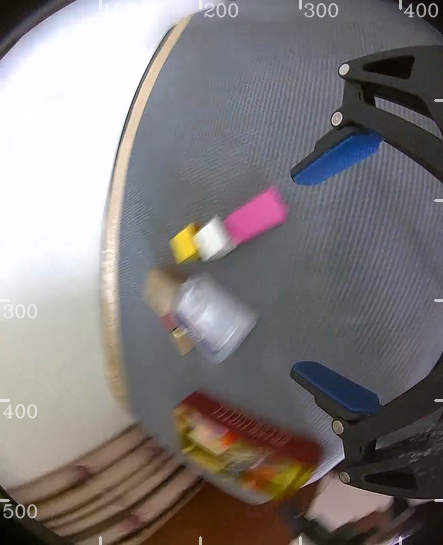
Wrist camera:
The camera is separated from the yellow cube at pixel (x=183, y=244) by 0.222 metres.
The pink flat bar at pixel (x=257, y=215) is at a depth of 0.183 metres.
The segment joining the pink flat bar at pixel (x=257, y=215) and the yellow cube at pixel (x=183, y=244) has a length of 0.088 metres.
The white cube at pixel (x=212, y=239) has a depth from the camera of 0.198 metres.
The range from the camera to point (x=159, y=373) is 0.340 metres.
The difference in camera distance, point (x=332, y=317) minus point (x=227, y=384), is -0.084 metres.
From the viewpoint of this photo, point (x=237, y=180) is 0.206 metres away.
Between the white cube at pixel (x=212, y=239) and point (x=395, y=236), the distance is 0.168 metres.
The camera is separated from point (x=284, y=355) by 0.209 metres.
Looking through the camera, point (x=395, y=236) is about 0.135 metres away.
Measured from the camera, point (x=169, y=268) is 0.273 metres away.
